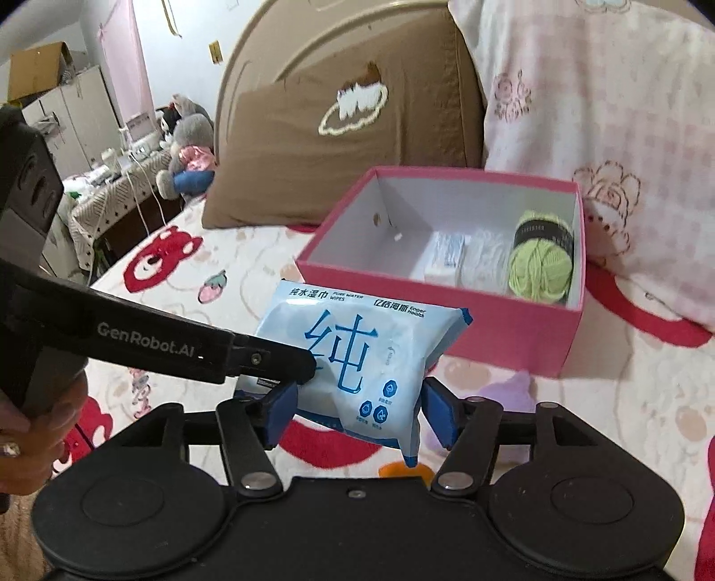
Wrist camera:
<question>From the camera, how far is the point at (270, 216)? Report lengths in millimetres. Format: JSON</question>
<answer>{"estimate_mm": 620}</answer>
<question>Tell me the distance between the camera and the point at (576, 159). Report lengths in millimetres. Format: JSON</question>
<answer>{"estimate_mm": 309}</answer>
<question>camera to the point at (146, 407) distance pls
Report lengths in millimetres. Format: JSON</question>
<answer>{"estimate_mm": 388}</answer>
<question>How far is the point at (307, 336) from where the picture was taken? Report lengths in millimetres. Format: JSON</question>
<answer>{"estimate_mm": 153}</answer>
<question>What distance is the point at (498, 179) from the camera at? Report lengths in millimetres. Format: JSON</question>
<answer>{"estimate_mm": 364}</answer>
<question>If I'm looking through this camera, how far away is the point at (528, 158)? Report lengths in millimetres. Format: JSON</question>
<answer>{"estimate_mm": 351}</answer>
